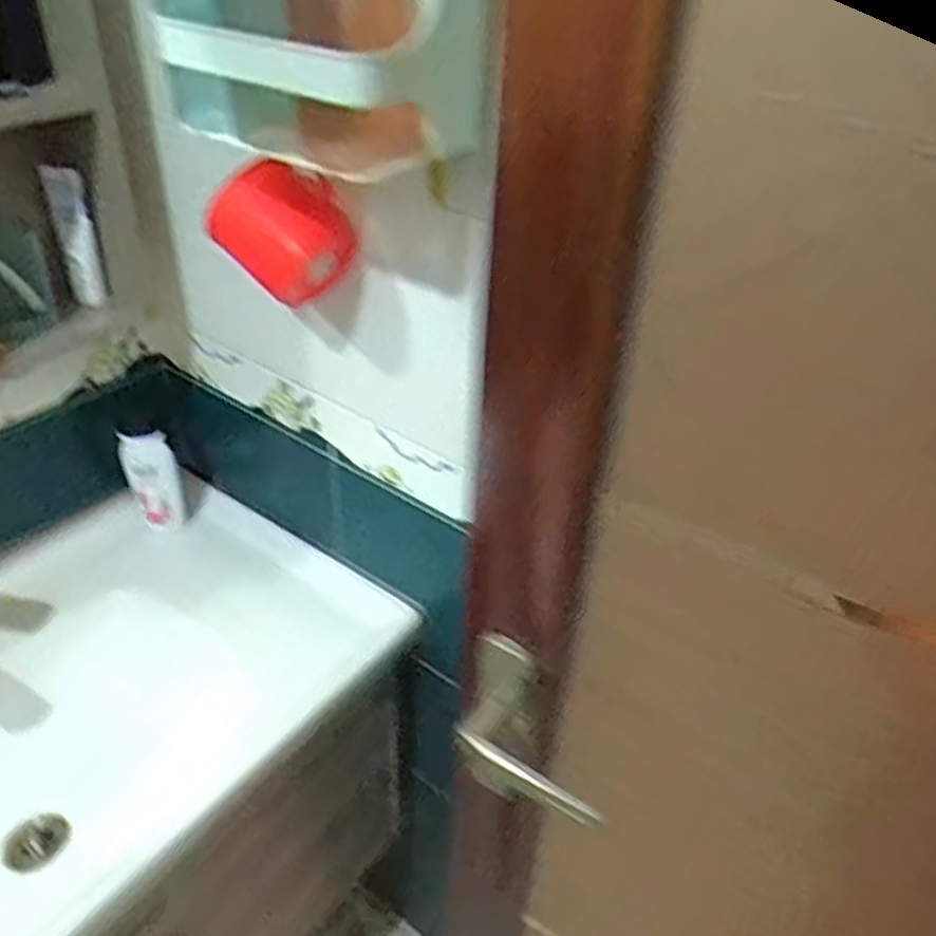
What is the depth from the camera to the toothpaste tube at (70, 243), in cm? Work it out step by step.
Edges: (57, 165), (95, 307)
Actual size parallel to the image plane ~ 15.9 cm
Size in pixels = sqrt((95 - 57)**2 + (307 - 165)**2) = 147 px
Focal length ~ 800 px
Depth = focal length * actual size / size in pixels = 800 * 15.9 / 147 = 86.5 cm
